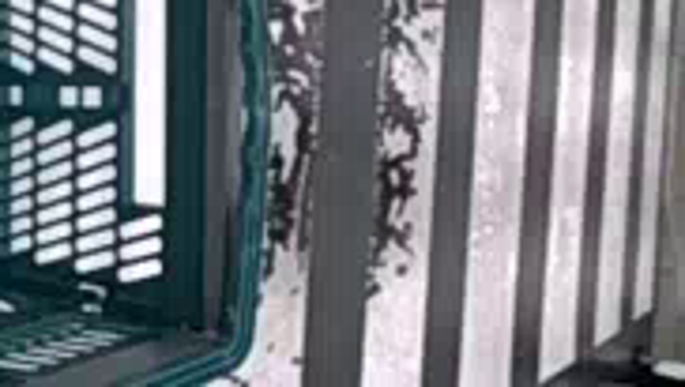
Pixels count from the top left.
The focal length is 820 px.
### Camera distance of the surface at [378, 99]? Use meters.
The camera is separated from the surface at [378, 99] by 2.35 metres.

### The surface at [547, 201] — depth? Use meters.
The distance from the camera to the surface at [547, 201] is 3.81 metres.

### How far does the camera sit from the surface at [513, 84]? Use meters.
Seen from the camera, the surface at [513, 84] lies at a depth of 3.31 metres.

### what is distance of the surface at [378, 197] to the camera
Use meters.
The range from the camera to the surface at [378, 197] is 2.41 metres.

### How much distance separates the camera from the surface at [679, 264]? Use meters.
The camera sees the surface at [679, 264] at a depth of 6.28 metres.

